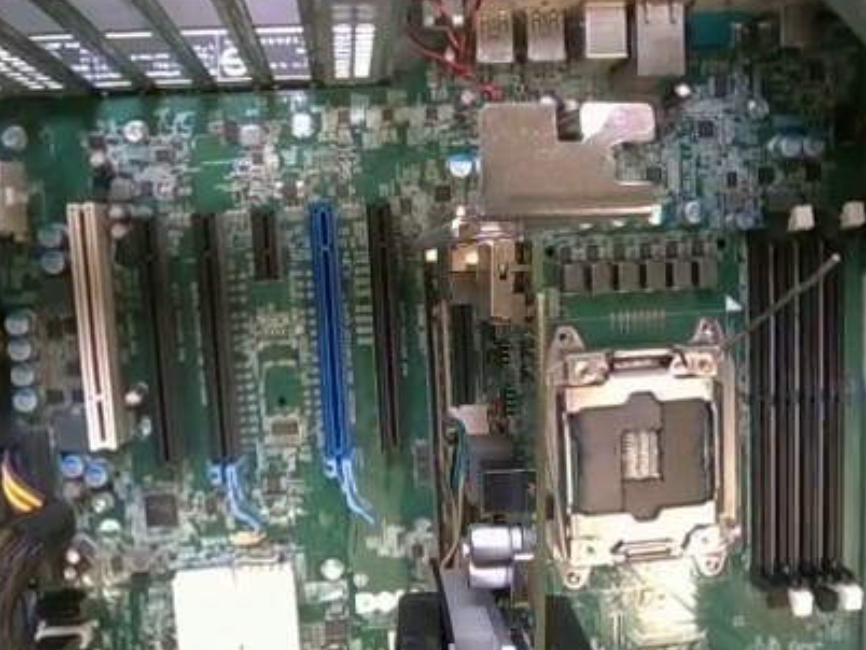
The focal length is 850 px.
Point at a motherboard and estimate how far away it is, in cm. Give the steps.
Location: (306, 373)
Edge pixels: (11, 386), (861, 356)
Apparent span = sqrt((861 - 11)^2 + (386 - 356)^2) = 851 px
Physical span ≈ 31.8 cm
Depth = focal length * physical span / apparent span = 850 * 31.8 / 851 = 31.8 cm
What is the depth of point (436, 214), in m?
0.308
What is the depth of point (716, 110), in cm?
31.5
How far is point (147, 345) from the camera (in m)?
0.302
